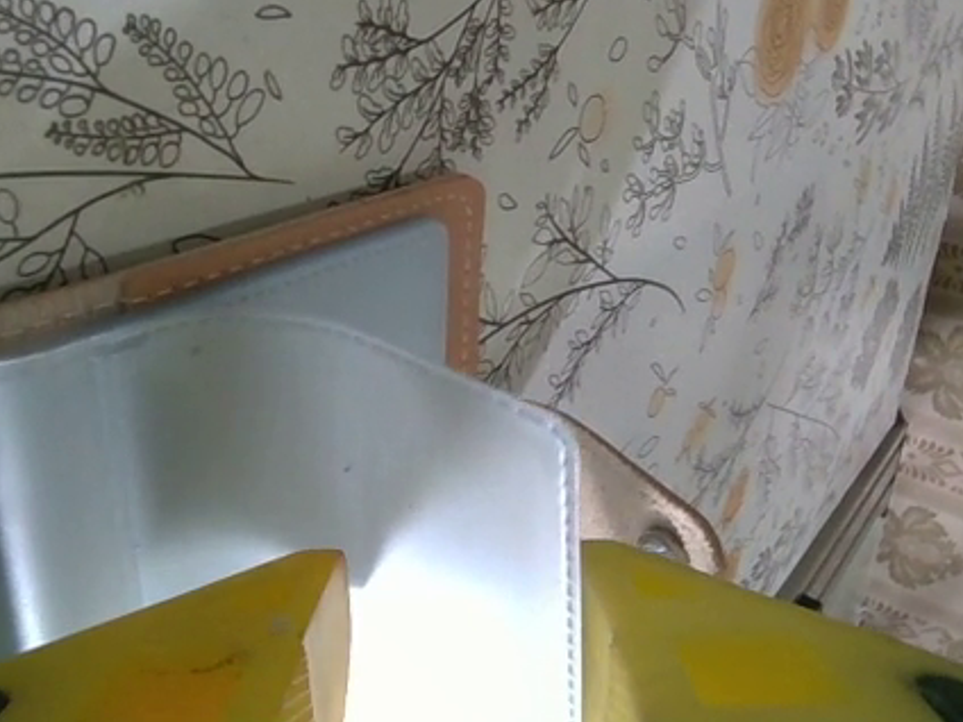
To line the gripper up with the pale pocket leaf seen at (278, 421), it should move 0.02 m to the left and 0.01 m up.
